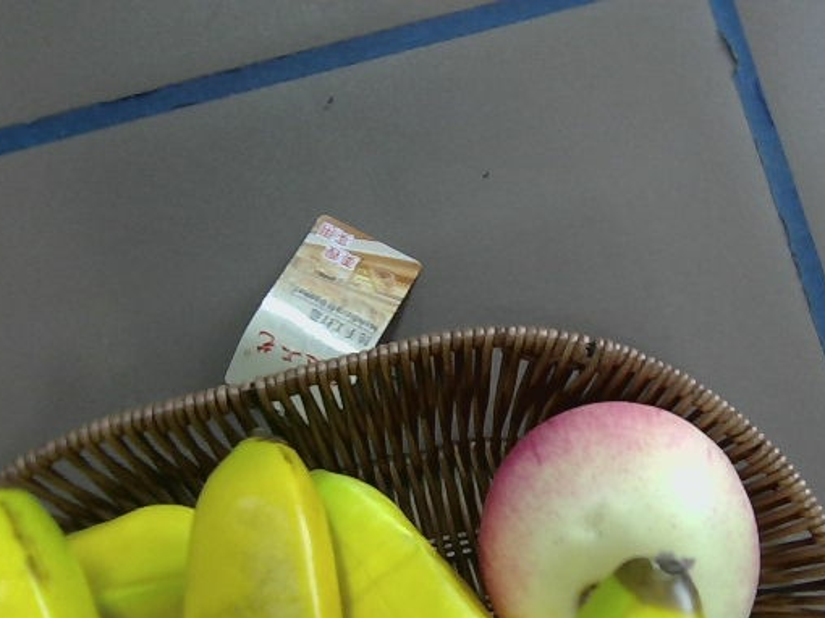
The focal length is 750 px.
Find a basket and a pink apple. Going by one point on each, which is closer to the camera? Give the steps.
Basket: at (419, 416), depth: about 25.1 cm
Pink apple: at (613, 481), depth: about 19.6 cm
Comparison: 19.6 < 25.1
Closer: pink apple
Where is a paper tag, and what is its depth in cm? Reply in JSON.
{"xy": [343, 283], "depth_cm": 27.3}
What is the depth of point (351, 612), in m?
0.199
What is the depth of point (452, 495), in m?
0.257
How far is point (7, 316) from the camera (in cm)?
27.0
